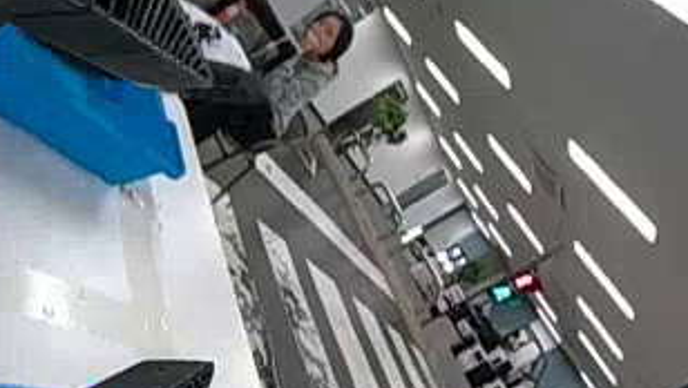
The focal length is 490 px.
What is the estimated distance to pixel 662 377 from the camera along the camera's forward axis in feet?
19.02

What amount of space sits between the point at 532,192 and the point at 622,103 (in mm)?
3214

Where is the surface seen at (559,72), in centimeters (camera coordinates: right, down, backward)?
(187.9, -106.1, -411.6)

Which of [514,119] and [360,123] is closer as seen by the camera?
[514,119]

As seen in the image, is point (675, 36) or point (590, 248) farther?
point (590, 248)

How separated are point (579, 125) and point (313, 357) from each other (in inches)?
123.59

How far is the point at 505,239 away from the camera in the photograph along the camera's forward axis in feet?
25.91

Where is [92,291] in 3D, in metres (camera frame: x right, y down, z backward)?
(-0.226, 0.089, -0.456)

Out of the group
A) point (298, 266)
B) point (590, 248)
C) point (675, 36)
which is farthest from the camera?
point (590, 248)

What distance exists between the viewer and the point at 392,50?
8449 millimetres

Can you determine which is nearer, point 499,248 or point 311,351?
point 311,351

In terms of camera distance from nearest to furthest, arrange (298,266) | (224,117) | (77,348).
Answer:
(77,348) → (224,117) → (298,266)

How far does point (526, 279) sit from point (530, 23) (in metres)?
3.85

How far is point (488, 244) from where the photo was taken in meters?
8.11

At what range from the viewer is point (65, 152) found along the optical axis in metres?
0.53

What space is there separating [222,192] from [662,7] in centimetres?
266.3

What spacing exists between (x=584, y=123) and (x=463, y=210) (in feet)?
13.60

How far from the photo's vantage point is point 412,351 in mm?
5957

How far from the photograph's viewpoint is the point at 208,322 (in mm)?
596

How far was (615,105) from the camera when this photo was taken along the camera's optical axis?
352.9 centimetres

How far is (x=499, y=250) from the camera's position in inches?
317.33

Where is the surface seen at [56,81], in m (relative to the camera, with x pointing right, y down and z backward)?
(-0.254, -0.100, -0.462)

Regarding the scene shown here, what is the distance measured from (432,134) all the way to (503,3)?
3.87 m
